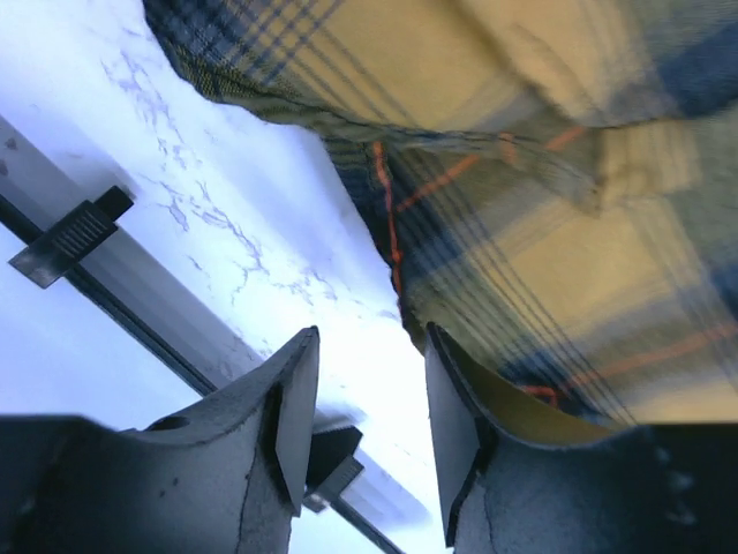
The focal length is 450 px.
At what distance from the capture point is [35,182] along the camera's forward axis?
0.164 m

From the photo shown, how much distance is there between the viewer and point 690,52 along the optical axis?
9.6cm

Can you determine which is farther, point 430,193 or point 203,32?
point 430,193

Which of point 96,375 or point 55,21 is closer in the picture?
point 55,21

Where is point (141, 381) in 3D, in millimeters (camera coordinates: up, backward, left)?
(-40, -173, 90)

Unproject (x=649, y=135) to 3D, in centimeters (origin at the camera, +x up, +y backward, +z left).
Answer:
(3.6, -11.2, -6.9)

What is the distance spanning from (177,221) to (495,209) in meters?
0.113

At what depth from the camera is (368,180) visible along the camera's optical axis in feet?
0.420

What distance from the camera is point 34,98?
145 millimetres

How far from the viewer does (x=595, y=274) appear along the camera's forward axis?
145 mm

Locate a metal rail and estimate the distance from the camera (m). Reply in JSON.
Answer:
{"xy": [127, 277], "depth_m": 0.181}

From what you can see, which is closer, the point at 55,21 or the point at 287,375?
the point at 287,375

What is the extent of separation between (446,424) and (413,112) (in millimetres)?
68

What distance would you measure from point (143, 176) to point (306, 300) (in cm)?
7.3

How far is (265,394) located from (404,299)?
7.4cm

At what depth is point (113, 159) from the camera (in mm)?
154

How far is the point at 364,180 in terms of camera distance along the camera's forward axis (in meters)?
0.128

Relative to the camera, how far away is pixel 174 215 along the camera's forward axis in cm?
16.4
